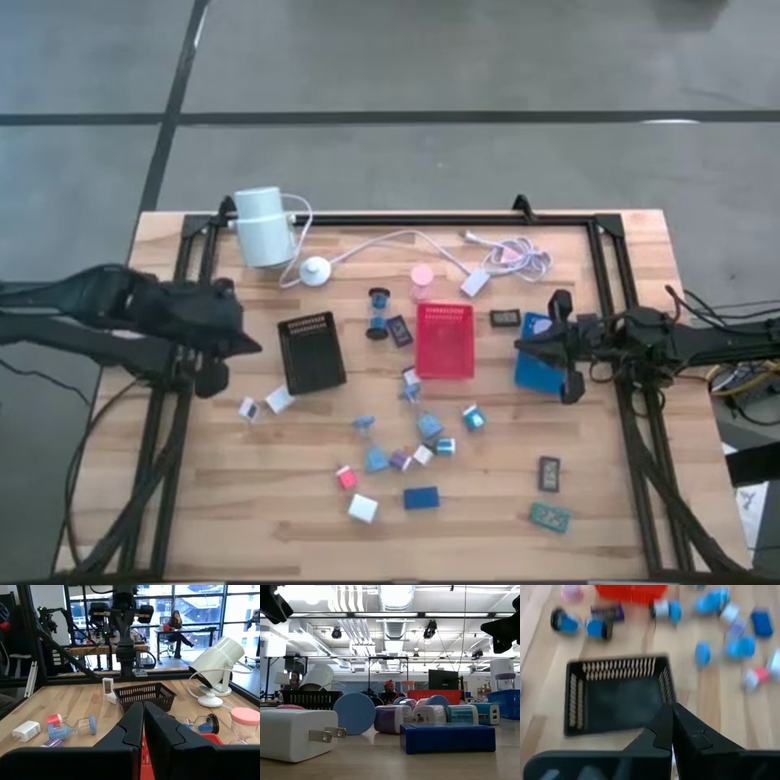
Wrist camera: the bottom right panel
Q: Lateral offset direction of the black tray at pixel (617, 692) relative to the TCP: left or right?
(A) right
(B) left
A: B
Q: Tell me how much farther the gripper must advance to line up with the black tray at pixel (617, 692).
(A) 0.09 m
(B) 0.20 m
(C) 0.07 m
(D) 0.14 m
A: B
